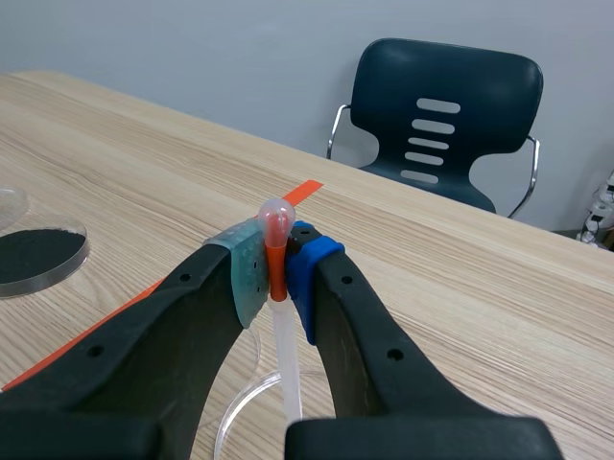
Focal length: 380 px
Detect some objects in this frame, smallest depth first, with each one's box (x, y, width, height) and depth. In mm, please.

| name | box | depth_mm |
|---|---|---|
| clear petri dish | [214, 368, 121, 92] | 202 |
| clear petri dish | [199, 324, 62, 104] | 231 |
| clear petri dish | [0, 215, 89, 83] | 296 |
| clear petri dish | [0, 184, 29, 47] | 355 |
| red tape strip | [2, 180, 321, 211] | 423 |
| dark blue chair | [327, 38, 216, 180] | 947 |

